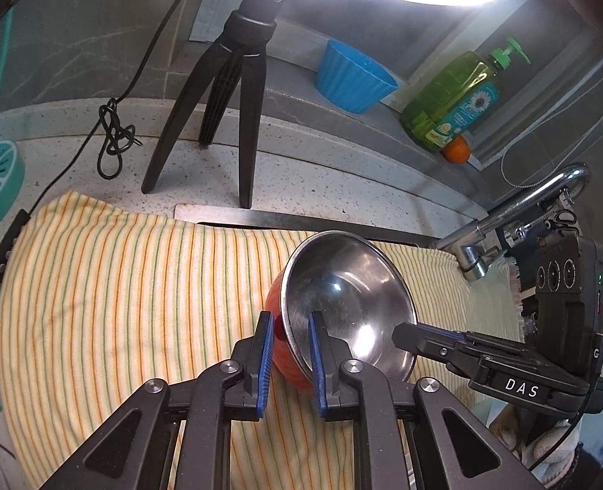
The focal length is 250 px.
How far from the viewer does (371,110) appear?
1.087 ft

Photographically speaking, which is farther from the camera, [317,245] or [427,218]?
[427,218]

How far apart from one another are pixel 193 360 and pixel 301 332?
74 mm

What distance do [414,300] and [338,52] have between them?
0.300 meters

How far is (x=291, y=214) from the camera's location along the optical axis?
271 millimetres

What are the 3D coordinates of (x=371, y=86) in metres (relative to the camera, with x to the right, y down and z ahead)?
(0.084, -0.186, 0.240)

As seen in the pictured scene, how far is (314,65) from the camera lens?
29.8 centimetres

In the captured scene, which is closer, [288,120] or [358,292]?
[358,292]

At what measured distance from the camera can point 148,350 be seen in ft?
0.416

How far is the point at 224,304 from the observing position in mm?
166

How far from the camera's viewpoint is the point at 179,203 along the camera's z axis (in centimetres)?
21.5

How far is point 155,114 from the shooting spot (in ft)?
0.684

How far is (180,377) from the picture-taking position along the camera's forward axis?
0.424 ft

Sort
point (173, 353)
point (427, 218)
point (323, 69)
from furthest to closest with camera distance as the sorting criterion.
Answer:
point (427, 218) > point (323, 69) > point (173, 353)

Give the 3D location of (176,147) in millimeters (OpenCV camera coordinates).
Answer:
(-140, -112, 241)

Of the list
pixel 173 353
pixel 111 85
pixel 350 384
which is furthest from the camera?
pixel 111 85

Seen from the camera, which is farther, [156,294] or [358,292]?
[358,292]

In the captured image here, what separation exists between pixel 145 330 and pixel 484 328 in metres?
0.479

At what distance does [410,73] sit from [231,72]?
1.205ft

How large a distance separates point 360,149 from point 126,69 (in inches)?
12.16

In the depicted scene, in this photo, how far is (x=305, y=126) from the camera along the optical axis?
282mm

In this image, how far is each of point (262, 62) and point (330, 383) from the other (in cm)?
17.6

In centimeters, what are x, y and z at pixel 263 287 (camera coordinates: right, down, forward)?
(-2.9, 3.2, 18.7)
